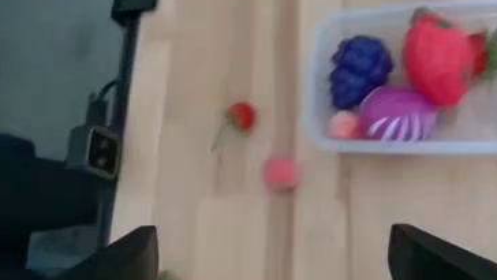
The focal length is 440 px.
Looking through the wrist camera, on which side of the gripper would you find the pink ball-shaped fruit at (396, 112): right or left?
Right.
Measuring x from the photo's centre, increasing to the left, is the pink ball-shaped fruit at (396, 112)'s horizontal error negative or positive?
Negative.
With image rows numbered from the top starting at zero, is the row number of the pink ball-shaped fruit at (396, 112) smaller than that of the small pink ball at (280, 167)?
Yes.
